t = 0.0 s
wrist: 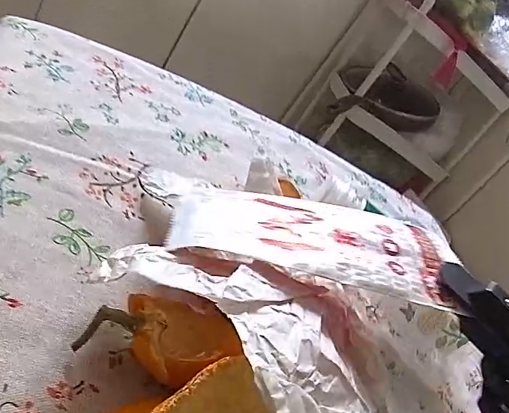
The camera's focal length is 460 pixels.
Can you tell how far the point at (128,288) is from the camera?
approx. 199 millimetres
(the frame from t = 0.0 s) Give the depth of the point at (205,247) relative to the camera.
approx. 166 millimetres
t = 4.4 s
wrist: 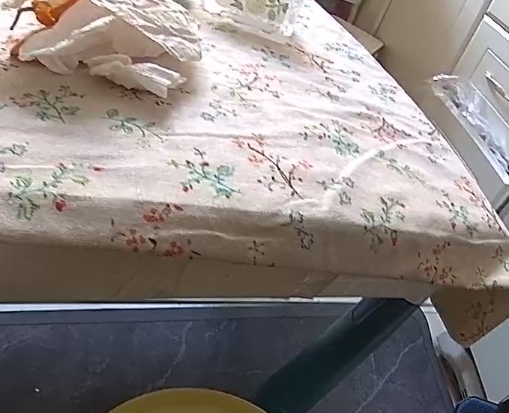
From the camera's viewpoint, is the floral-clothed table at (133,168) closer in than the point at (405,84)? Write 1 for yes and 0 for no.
1
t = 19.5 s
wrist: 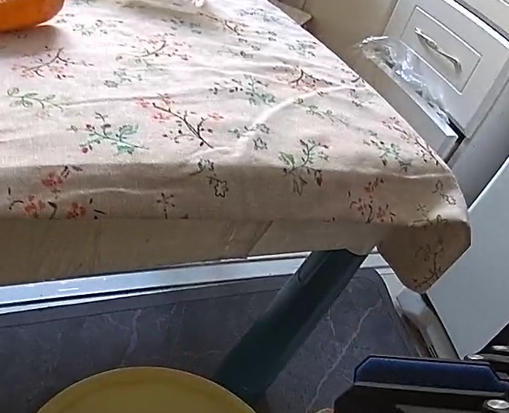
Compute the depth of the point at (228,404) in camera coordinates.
approx. 332 millimetres
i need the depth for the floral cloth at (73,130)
approx. 229 millimetres
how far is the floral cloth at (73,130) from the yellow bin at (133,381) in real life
approx. 196 millimetres
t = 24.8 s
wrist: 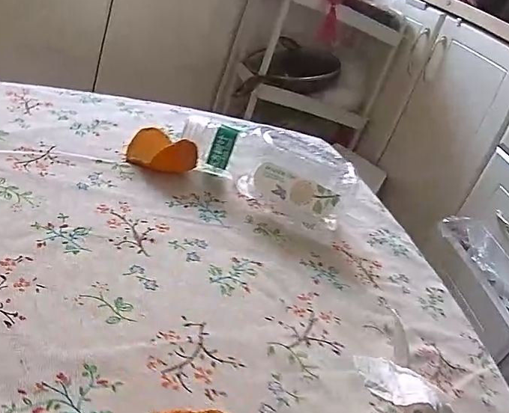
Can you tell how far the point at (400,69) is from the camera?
approx. 1210 millimetres
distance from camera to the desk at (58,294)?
approx. 232 millimetres
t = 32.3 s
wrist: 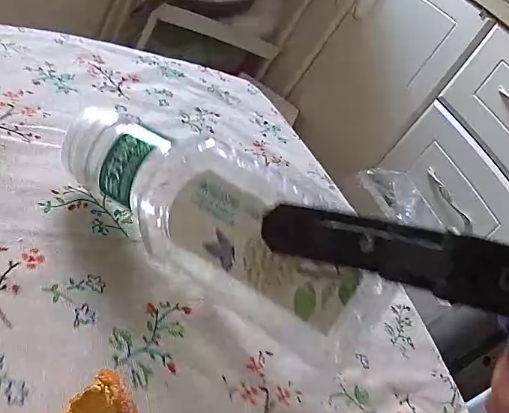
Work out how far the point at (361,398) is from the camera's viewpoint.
approx. 236 millimetres
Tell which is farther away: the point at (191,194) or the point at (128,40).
the point at (128,40)
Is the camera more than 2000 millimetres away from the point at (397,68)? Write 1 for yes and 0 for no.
0
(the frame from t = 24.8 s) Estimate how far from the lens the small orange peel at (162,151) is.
approx. 380 millimetres
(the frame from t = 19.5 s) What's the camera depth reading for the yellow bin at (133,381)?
approx. 320 millimetres
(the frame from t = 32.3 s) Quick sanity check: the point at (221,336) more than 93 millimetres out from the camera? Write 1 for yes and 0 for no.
1
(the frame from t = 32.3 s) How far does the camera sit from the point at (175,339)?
approx. 191 millimetres
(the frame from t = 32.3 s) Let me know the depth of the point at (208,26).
approx. 1020 millimetres
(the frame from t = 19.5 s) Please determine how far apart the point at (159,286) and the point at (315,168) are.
approx. 477 millimetres
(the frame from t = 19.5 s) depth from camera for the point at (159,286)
approx. 694 millimetres
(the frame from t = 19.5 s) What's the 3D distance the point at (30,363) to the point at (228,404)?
approx. 338 millimetres
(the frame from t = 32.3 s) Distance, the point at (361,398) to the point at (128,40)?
approx. 1038 millimetres
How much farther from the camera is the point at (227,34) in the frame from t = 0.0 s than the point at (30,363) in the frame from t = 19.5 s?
624 millimetres
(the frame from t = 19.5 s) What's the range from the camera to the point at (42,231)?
approx. 211 millimetres
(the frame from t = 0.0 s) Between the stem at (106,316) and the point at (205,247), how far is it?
approx. 45 millimetres
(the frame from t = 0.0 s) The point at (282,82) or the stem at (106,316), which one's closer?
the stem at (106,316)
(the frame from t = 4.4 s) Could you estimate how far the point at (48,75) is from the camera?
approx. 284 millimetres
